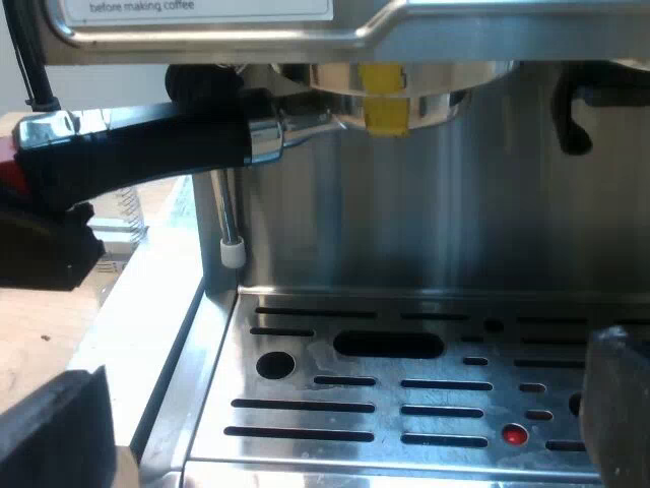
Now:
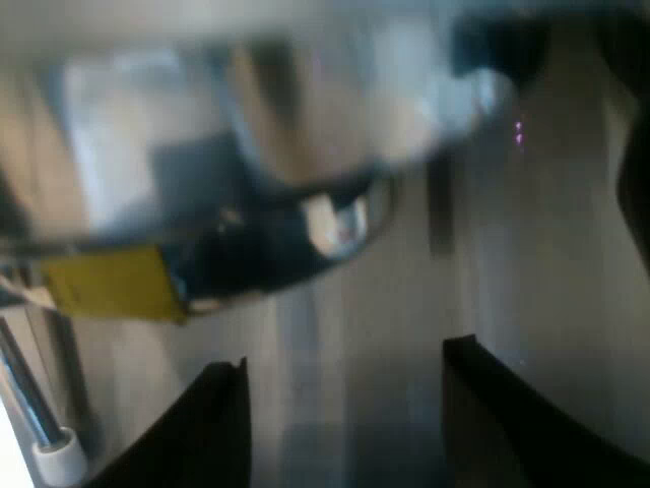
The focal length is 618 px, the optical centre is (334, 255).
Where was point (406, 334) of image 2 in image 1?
[442, 193]
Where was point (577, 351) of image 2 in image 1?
[532, 205]
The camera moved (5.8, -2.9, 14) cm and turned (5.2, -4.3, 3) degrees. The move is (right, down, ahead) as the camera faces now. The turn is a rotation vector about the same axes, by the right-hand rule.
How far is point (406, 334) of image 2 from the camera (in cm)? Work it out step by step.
Same point in image 1: (442, 193)
Lens distortion: small
With the camera's turn undone = (442, 193) rotated by (-5.2, 4.3, -3) degrees = (488, 242)
Shift in y = 242 - 334 = -92 px
Pixels from centre = 242 - 255 = -13 px
Depth = (focal length * move down - pixels from centre * move ahead) / shift = (618 * (-2.9) - (-13) * 14) / (-92) = (-1792.2 - (-182)) / (-92) = -1610.2 / (-92) = 17.5 cm
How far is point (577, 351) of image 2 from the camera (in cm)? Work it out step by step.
Same point in image 1: (532, 205)
Lens distortion: small
With the camera's turn undone = (532, 205) rotated by (-5.2, 4.3, -3) degrees = (582, 249)
Shift in y = 249 - 351 = -102 px
Pixels from centre = 249 - 255 = -6 px
Depth = (focal length * move down - pixels from centre * move ahead) / shift = (618 * (-2.9) - (-6) * 14) / (-102) = (-1792.2 - (-84)) / (-102) = -1708.2 / (-102) = 16.7 cm
